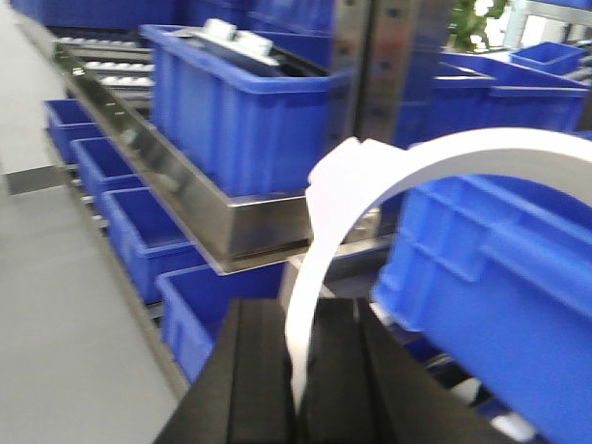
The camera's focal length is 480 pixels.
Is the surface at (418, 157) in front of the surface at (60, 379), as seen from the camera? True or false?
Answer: true
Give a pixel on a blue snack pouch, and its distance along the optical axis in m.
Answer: no blue snack pouch in view
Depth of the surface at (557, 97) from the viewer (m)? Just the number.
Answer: 0.846
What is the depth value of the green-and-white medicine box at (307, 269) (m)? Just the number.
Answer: not in the image
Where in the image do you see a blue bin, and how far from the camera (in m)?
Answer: (245, 114), 0.571 meters
